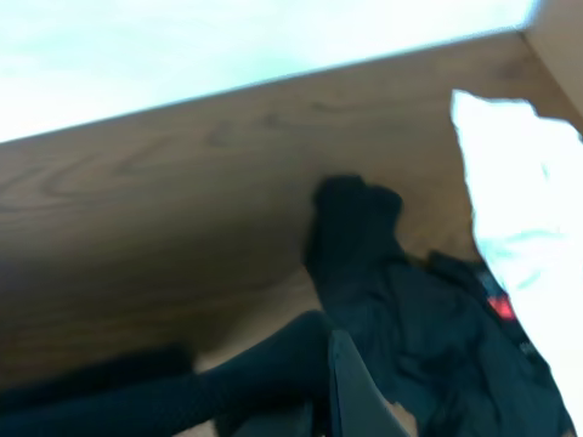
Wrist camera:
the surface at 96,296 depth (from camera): 506 mm.
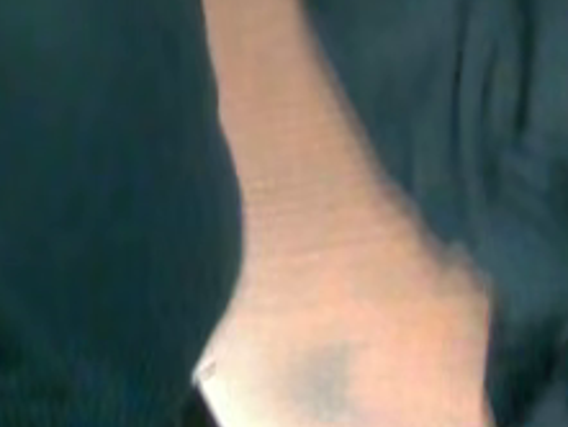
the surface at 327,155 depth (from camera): 346 mm.
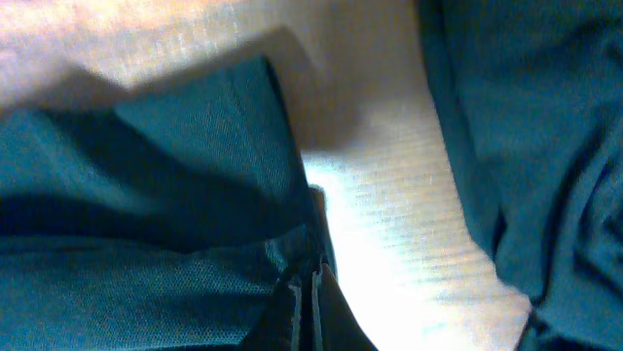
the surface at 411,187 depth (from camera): 155 mm.
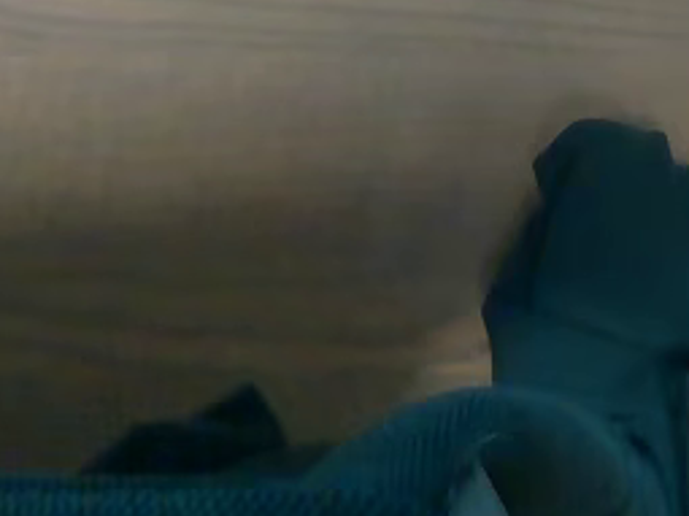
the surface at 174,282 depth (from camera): 466 mm.
